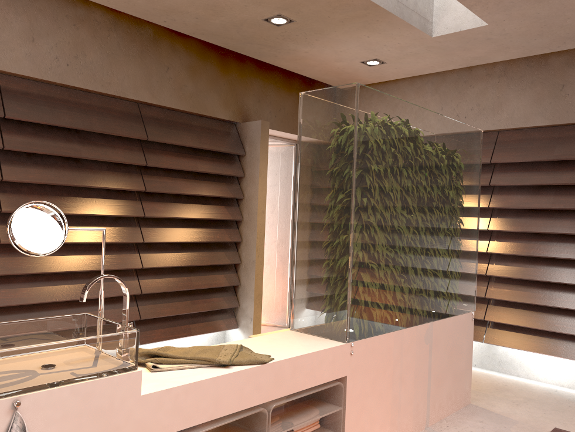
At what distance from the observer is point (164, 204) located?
4.00 m

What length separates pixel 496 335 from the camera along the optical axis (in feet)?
14.3

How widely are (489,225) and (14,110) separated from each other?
3672 mm

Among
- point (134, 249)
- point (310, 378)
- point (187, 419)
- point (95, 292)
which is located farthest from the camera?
point (134, 249)

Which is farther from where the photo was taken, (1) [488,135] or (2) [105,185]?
(1) [488,135]

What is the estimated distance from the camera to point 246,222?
14.8 feet

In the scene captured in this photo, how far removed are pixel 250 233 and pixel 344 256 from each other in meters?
2.16

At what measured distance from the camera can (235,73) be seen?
4537 mm

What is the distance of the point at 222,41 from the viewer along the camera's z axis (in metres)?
3.97

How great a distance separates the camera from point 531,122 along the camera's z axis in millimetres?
4253

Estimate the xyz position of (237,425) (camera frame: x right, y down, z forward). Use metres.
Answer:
(-0.20, 0.85, 2.12)

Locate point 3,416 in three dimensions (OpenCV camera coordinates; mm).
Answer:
(-718, 506, 1305)

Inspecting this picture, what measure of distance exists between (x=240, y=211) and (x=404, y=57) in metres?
1.87

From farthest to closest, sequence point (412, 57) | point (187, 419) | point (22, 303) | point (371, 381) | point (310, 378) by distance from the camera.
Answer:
point (412, 57) → point (22, 303) → point (371, 381) → point (310, 378) → point (187, 419)

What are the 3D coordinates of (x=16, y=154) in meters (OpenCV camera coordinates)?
(-1.70, -0.38, 3.24)

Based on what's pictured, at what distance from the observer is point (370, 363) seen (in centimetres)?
254

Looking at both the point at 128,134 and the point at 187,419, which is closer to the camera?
the point at 187,419

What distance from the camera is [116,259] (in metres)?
3.69

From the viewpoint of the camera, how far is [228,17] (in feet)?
11.4

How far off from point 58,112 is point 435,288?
2.62 m

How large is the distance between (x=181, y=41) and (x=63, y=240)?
2.78 m

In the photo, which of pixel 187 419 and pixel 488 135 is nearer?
pixel 187 419

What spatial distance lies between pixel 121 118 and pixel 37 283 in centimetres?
127
